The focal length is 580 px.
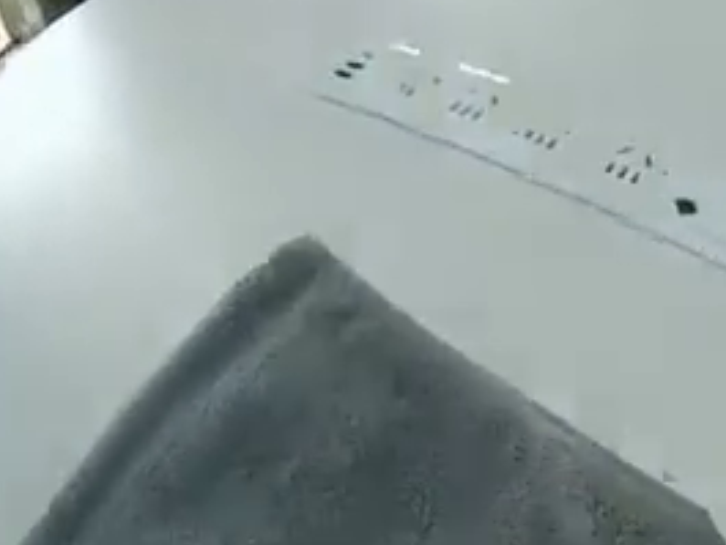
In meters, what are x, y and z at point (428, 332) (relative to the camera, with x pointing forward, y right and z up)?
(0.183, 0.021, -0.019)

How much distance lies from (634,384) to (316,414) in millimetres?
102

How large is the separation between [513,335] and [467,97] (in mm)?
144

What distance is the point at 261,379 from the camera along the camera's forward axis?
0.603 feet

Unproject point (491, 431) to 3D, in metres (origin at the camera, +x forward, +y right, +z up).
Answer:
(0.153, 0.035, -0.044)

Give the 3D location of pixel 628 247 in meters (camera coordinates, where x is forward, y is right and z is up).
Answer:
(0.203, 0.100, 0.011)

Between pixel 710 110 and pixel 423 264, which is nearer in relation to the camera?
pixel 423 264

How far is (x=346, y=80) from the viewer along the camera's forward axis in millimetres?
315

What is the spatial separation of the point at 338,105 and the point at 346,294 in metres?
0.142

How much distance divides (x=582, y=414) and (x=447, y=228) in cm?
9.3

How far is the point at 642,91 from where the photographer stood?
263mm

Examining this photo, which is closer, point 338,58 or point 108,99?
point 338,58

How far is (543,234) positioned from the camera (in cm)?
21.6

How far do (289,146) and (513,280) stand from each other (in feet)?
0.461

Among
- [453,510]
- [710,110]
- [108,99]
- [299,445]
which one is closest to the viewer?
[453,510]

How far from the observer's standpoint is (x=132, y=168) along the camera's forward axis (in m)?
0.313

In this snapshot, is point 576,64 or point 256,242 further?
point 576,64

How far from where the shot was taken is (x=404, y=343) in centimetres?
17.8

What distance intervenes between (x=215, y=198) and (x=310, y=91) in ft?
0.282

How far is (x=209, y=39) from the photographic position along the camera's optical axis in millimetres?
399

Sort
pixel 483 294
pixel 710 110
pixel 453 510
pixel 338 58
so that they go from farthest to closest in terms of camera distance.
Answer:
1. pixel 338 58
2. pixel 710 110
3. pixel 483 294
4. pixel 453 510

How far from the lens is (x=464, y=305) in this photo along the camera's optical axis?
20.3cm

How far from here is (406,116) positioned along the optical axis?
28.1 centimetres
